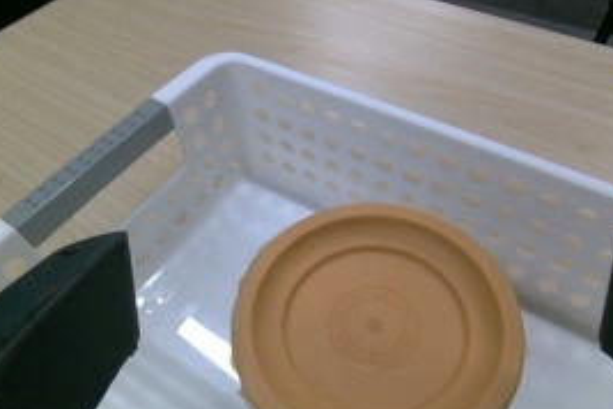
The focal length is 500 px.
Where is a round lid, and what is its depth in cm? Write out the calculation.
Pixel: (379, 320)
Endpoints: (233, 337), (522, 337)
Size in pixels = 522 - 233 = 289 px
Real size ≈ 7.7 cm
Depth = focal length × real size / size in pixels = 500 × 7.7 / 289 = 13.3 cm
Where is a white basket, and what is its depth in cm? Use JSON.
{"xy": [301, 148], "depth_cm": 25.4}
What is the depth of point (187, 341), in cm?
23.0
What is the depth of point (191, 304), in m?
0.242
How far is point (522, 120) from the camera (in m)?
0.314
